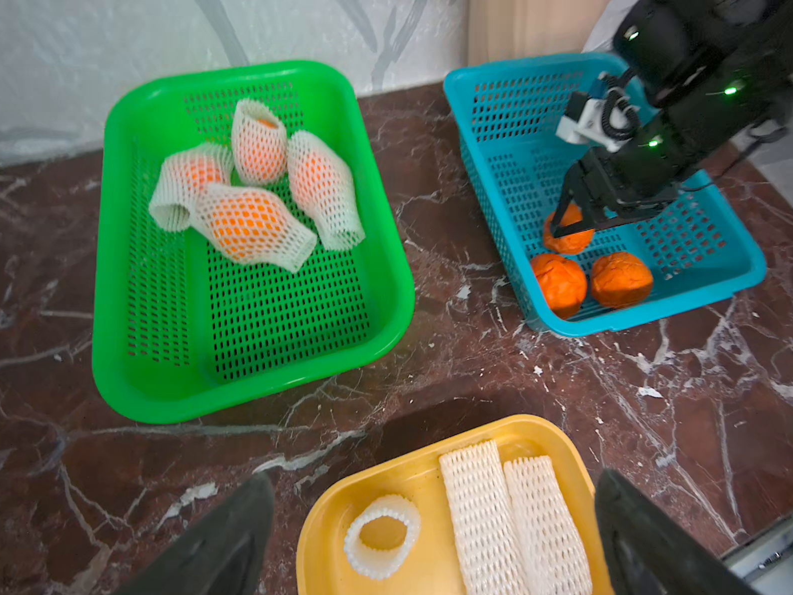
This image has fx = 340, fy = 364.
If the slotted blue basket @ x=629, y=320 is the target, which direction of camera turn would correct the aim, left or right?
Right.
Which way should the camera turn, right or left, for the perforated green basket @ x=113, y=311 to still be visible after whatever is at the centre of the current view has left the frame?
Left.
